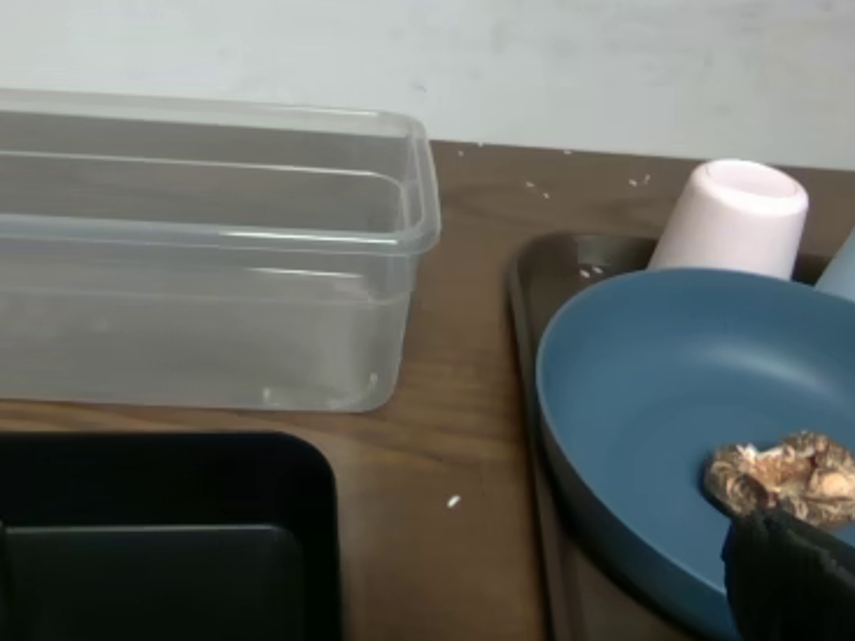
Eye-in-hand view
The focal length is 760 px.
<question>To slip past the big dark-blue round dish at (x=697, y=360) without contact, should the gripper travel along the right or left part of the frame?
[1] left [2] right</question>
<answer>1</answer>
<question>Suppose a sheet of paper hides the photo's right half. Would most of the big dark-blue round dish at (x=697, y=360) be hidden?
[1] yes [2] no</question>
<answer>1</answer>
